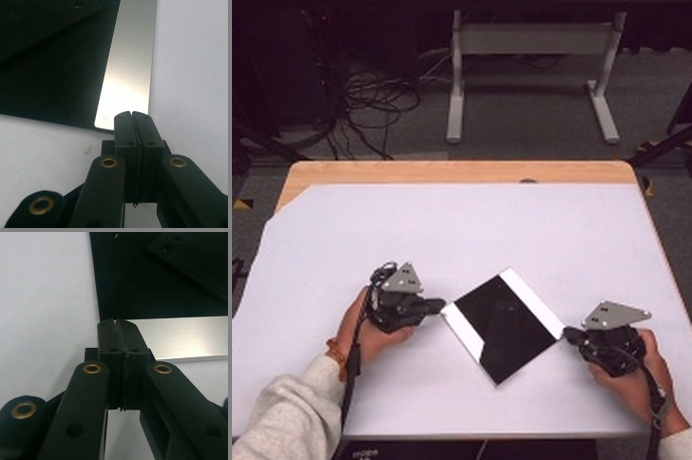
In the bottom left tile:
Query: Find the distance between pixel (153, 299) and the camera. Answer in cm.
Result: 15.0 cm
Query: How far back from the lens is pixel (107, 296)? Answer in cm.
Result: 14.9 cm
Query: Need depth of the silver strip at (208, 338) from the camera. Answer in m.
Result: 0.140 m
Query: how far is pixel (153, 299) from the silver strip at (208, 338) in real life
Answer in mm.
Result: 46 mm
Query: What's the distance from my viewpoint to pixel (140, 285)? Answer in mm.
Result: 157 mm
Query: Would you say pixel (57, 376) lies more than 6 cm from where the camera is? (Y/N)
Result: Y
